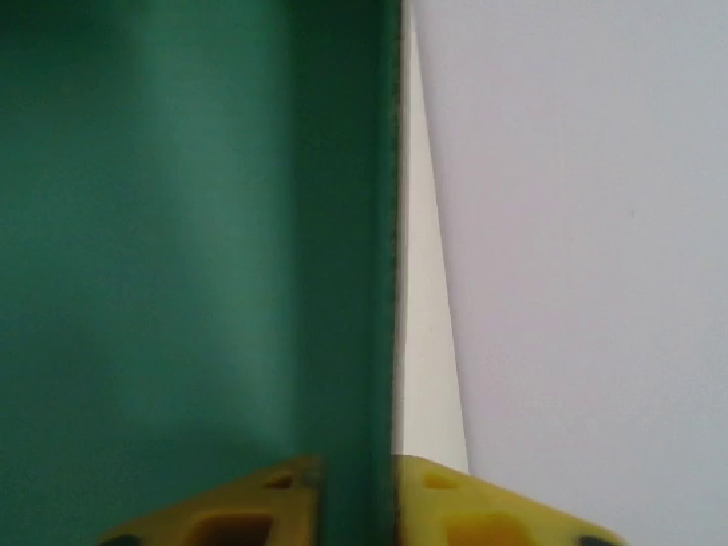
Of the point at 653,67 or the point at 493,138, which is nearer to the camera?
the point at 653,67

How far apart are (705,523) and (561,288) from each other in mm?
278

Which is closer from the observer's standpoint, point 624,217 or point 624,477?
point 624,217

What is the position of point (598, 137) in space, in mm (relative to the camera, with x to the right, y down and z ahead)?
(204, -118, 460)

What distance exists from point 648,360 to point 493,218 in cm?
19.9

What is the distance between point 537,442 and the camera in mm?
564

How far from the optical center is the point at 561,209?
1.605ft

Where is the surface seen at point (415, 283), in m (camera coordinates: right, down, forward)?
(0.044, 0.009, 0.453)

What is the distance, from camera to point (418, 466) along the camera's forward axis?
0.279 feet

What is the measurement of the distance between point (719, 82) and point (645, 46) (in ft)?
0.204

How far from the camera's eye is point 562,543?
6.2 centimetres

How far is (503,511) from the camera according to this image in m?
0.071

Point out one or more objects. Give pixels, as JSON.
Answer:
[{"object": "straight upright wall", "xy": [166, 236]}]

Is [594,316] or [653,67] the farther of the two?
[594,316]

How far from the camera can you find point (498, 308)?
21.28 inches

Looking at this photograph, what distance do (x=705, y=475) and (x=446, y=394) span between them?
261 mm

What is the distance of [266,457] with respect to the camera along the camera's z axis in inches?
3.94

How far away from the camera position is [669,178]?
0.445m
